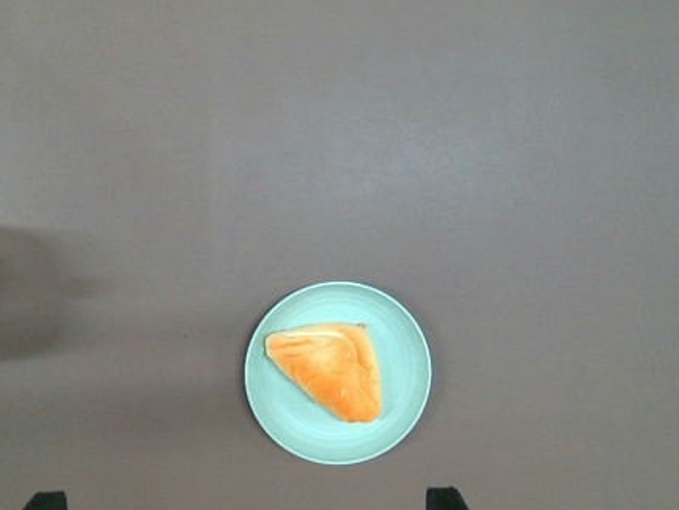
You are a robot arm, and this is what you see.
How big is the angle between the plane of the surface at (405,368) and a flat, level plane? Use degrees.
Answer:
6°
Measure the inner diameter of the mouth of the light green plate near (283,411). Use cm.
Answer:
17.6 centimetres
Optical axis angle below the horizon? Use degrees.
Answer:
85°
